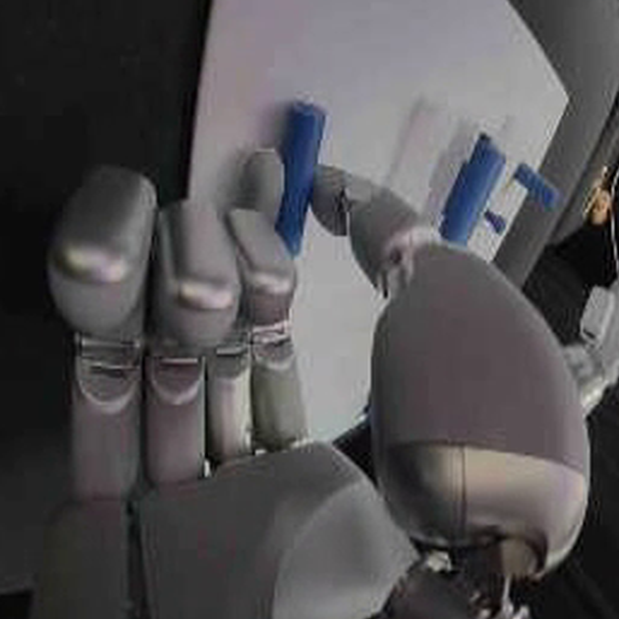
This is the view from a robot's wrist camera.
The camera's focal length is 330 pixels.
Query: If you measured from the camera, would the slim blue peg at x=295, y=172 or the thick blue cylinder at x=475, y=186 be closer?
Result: the slim blue peg
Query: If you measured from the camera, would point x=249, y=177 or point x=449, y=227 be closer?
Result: point x=249, y=177
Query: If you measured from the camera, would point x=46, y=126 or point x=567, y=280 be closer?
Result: point x=46, y=126
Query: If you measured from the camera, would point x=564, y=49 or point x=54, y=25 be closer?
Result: point x=54, y=25
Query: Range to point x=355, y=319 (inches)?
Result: Close to 9.1 in.
